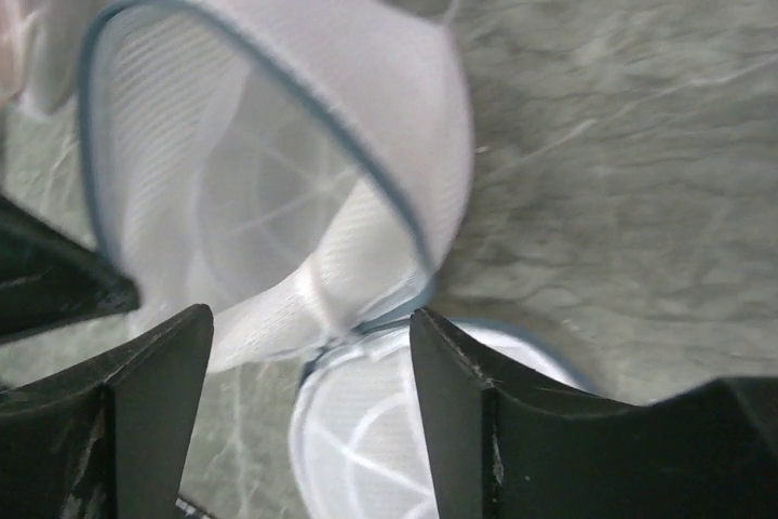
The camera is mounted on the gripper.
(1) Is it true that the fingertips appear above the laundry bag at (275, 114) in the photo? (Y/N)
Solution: N
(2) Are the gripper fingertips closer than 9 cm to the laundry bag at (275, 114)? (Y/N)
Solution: N
